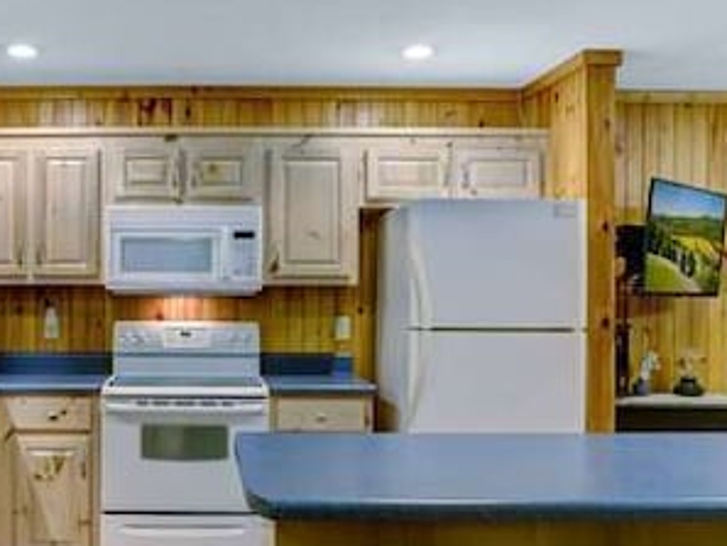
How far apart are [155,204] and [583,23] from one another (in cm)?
203

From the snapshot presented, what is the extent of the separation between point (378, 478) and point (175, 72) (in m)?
2.84

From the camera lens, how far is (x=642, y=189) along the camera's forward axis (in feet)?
16.4

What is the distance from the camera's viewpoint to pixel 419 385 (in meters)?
3.81

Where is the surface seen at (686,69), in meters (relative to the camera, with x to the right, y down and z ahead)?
(1.51, -0.97, 4.55)

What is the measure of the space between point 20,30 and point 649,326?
3.53 meters

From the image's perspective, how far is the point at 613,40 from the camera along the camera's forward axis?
3.97 m

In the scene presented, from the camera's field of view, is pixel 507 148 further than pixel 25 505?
Yes

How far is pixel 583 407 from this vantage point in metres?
3.93

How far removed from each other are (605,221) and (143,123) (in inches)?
90.7

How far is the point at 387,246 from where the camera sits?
4.34m

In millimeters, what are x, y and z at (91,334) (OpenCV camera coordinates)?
(-1440, 324, 4392)

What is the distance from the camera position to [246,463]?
209cm

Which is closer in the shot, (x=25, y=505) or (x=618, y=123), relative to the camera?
(x=25, y=505)

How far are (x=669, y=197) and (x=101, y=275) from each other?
300 cm

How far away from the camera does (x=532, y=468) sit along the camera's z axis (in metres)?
2.16

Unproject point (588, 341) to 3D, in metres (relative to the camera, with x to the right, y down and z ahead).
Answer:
(0.97, 0.31, 4.07)

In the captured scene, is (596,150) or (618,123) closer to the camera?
(596,150)

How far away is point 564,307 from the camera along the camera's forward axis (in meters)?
3.91

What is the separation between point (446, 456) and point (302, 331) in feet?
7.80

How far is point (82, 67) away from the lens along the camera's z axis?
403 centimetres
